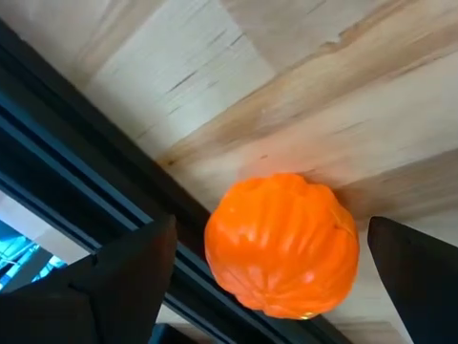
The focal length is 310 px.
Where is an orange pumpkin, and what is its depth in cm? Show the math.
Location: (282, 234)
Edge pixels: (205, 246), (358, 246)
Size in pixels = 358 - 205 = 153 px
Real size: about 4.8 cm
Distance from the camera = focal length * real size / size in pixels = 310 * 4.8 / 153 = 9.7 cm
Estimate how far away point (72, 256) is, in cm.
24.2
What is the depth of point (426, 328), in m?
0.08
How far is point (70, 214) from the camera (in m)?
0.15
